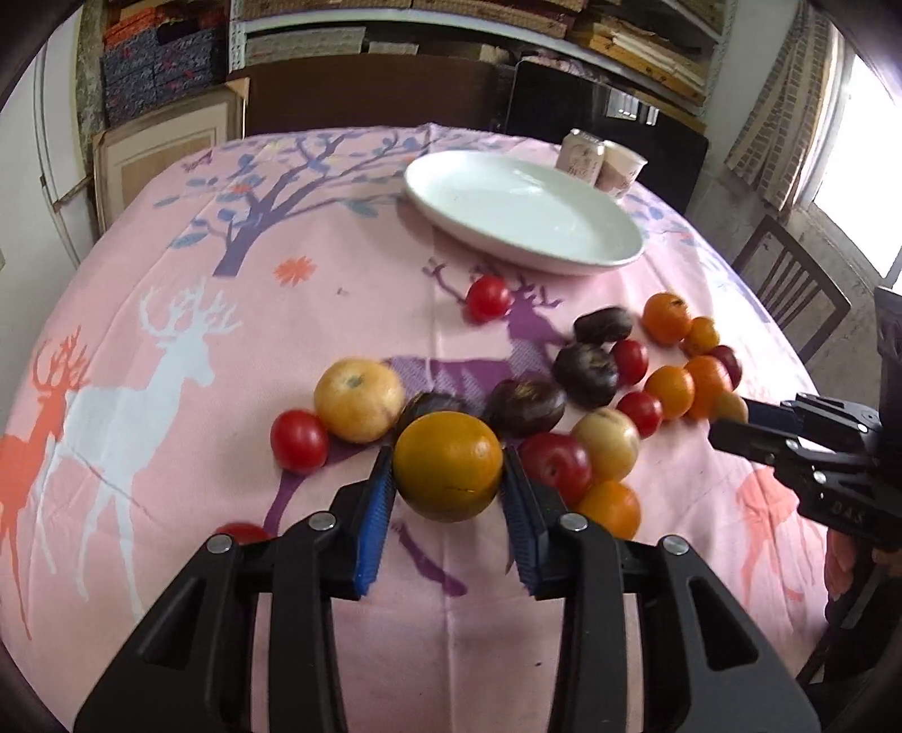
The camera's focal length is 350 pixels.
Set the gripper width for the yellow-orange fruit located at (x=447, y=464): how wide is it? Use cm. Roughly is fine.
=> 3 cm.
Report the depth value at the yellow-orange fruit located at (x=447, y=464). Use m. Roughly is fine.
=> 0.10 m.
